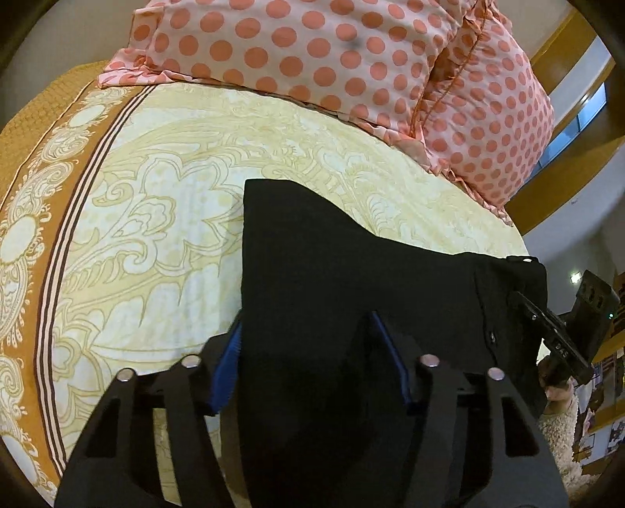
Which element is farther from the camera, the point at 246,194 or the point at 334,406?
the point at 246,194

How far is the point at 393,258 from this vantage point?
6.23 inches

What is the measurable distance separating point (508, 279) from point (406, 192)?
0.532ft

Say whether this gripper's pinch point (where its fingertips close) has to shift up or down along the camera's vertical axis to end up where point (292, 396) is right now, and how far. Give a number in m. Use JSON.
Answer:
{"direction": "down", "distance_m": 0.026}

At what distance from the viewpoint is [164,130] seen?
0.155 m

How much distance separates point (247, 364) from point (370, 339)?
60 millimetres

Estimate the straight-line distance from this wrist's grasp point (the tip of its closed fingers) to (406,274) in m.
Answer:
0.074

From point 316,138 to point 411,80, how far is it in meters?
0.196

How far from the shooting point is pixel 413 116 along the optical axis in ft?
1.063

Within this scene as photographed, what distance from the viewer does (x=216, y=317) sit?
0.114m

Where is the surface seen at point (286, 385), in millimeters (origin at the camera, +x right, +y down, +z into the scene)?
(-11, 56, 92)

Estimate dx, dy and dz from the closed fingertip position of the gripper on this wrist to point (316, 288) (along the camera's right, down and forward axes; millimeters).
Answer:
(3, -19, -12)

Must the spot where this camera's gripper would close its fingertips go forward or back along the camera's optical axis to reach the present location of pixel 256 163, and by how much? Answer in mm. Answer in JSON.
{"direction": "forward", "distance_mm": 48}

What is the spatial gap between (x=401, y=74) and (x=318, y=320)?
0.341 metres

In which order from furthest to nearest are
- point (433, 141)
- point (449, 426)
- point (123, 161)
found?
point (433, 141) → point (123, 161) → point (449, 426)

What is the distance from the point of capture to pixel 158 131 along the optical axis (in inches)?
5.99

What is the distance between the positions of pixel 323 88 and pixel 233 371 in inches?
12.14

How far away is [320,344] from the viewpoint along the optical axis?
108 mm

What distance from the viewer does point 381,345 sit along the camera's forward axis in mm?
98

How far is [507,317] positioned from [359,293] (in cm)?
19.5

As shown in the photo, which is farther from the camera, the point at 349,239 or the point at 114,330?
the point at 349,239

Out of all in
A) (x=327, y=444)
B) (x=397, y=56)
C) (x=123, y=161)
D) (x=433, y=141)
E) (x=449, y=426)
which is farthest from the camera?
(x=433, y=141)

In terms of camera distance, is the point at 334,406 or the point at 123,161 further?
the point at 123,161

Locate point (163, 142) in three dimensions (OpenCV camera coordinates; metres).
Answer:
(-0.118, -0.091, 0.150)

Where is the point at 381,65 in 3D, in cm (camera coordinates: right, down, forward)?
(9.2, -25.2, 23.4)

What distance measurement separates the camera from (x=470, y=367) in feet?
0.463

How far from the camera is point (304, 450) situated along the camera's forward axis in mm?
75
